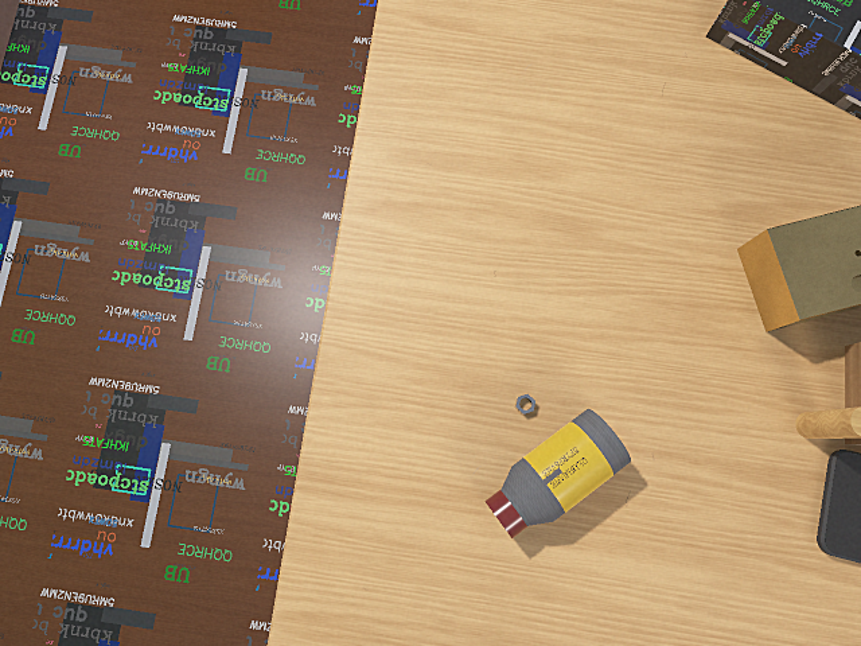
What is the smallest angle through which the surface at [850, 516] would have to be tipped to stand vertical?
90°
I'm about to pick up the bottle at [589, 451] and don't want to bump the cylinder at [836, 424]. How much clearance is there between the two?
0.128 metres
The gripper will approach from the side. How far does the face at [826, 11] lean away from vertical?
90°
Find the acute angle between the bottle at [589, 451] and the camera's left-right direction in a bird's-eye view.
36°
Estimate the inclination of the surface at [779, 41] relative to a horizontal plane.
90°
